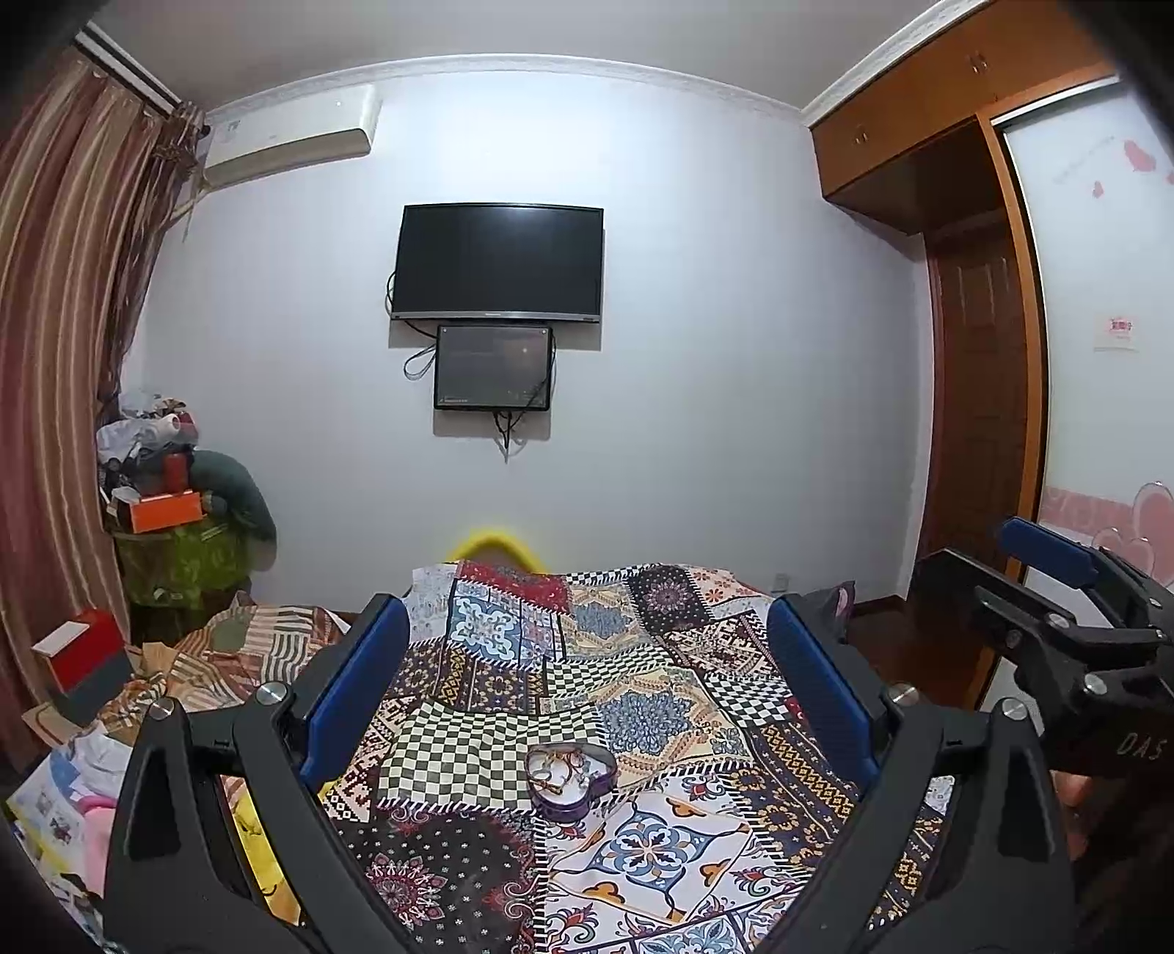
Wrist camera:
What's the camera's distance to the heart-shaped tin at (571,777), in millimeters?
About 410 millimeters.
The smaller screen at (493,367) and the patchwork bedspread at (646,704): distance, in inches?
Roughly 47.5 inches.
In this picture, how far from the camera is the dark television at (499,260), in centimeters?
142.4 centimeters, roughly.
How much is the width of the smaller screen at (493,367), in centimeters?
About 40.7 centimeters, judging by the image.
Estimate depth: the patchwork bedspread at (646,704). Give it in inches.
22.1 inches.
